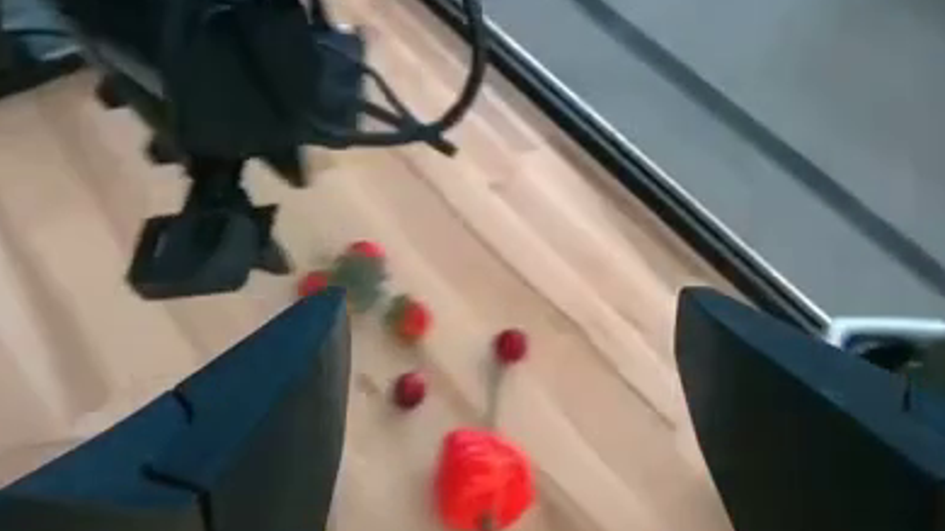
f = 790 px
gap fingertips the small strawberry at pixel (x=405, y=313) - 44.3 cm
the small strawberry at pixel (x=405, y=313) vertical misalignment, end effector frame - 21.9 cm down
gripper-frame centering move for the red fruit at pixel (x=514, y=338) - 2.6 cm right / 23.3 cm down
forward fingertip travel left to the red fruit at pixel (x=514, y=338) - 37.3 cm
